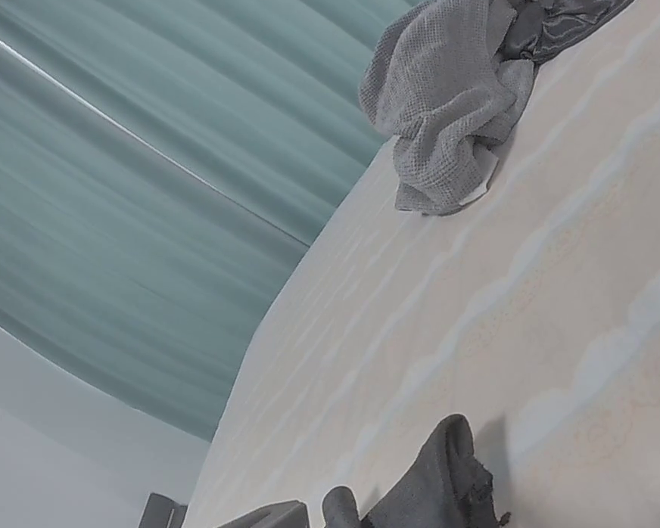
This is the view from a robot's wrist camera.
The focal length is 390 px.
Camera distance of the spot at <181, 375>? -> Close to 229.5cm.
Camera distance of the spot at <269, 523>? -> Close to 8.0cm.
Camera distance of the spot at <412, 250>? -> Close to 32.0cm.
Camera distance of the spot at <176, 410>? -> Close to 245.2cm.
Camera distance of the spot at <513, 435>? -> Close to 11.4cm.
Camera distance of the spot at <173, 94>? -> Close to 154.8cm.
